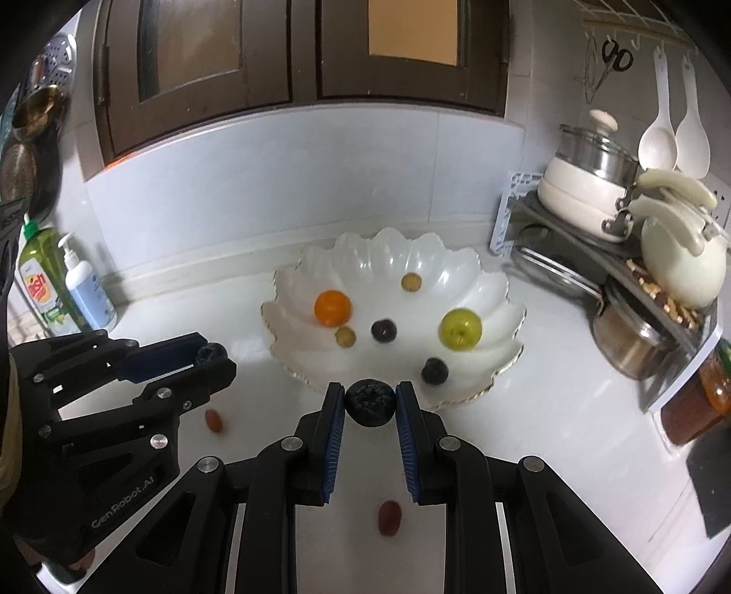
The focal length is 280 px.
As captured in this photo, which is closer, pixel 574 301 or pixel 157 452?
pixel 157 452

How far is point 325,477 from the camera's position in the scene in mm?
71

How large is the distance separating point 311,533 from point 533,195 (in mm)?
539

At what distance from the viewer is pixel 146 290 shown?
392 mm

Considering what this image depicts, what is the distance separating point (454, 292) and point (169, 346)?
33.2 cm

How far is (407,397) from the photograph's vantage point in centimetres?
10.7

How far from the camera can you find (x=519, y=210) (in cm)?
42.0

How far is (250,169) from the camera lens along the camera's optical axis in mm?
339

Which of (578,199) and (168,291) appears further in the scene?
(168,291)

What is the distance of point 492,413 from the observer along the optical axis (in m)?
0.26

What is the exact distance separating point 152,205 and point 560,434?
0.63m

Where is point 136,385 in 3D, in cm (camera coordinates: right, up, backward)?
(-30.0, -9.2, -26.2)

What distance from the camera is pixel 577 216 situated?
292 mm

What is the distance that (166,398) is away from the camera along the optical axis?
0.294 feet

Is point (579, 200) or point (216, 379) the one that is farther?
point (579, 200)

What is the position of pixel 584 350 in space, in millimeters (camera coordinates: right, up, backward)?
(308, -52, -317)

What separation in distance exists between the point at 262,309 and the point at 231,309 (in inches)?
5.61

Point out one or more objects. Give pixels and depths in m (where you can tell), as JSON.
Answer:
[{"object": "bowl", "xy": [498, 283], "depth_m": 0.321}, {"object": "kettle", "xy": [681, 270]}]
